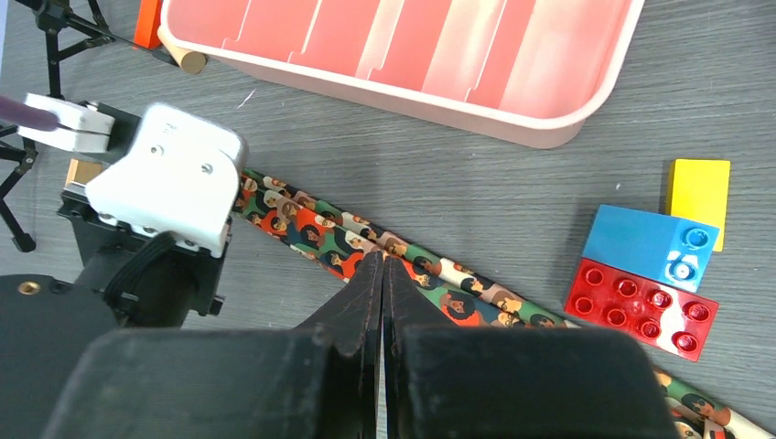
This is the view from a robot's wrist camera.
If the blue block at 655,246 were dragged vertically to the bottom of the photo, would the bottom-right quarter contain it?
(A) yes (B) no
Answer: (A) yes
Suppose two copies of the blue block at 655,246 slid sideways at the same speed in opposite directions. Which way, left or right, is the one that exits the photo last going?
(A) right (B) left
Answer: (B) left
